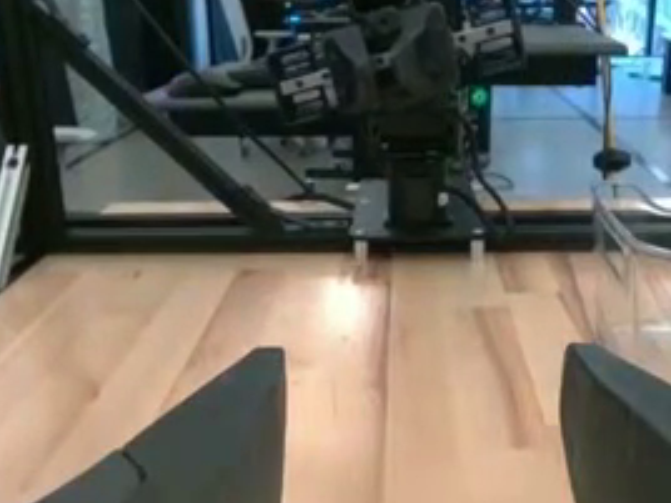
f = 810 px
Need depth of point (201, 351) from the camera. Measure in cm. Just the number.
57.5

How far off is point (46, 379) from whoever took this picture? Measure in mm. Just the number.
541

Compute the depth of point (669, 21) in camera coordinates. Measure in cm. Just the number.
497.4

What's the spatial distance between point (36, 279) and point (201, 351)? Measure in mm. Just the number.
234

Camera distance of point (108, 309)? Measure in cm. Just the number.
65.7

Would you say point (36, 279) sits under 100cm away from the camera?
Yes.

